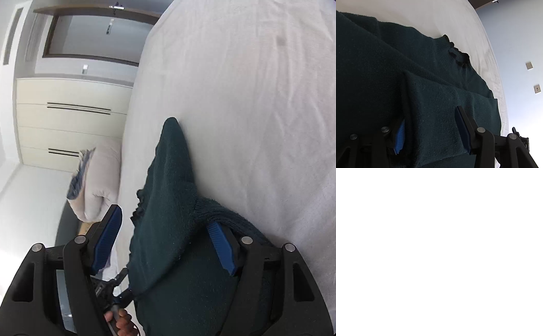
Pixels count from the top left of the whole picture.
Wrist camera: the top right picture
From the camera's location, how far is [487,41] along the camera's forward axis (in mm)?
744

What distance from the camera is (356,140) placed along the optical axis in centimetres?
5.8

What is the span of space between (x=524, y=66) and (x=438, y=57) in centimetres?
152.9

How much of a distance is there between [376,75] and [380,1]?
0.122 meters

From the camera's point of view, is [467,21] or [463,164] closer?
[463,164]

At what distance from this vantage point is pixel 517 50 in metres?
1.282

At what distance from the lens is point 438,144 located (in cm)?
11.3

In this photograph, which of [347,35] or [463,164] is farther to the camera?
[463,164]

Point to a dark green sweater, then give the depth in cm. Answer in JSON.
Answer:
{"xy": [363, 80], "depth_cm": 8.1}

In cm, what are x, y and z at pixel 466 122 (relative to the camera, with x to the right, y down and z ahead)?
(2.4, 3.3, 9.2)

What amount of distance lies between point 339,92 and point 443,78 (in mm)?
146

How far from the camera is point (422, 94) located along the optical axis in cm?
10.8

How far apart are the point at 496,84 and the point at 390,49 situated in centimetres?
54.2

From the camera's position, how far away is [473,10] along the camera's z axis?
0.903m

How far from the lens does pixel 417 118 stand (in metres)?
0.096

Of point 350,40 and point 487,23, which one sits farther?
point 487,23

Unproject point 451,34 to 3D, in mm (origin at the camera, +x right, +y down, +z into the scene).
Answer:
(34, -129, 274)

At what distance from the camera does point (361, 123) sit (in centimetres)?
7.3
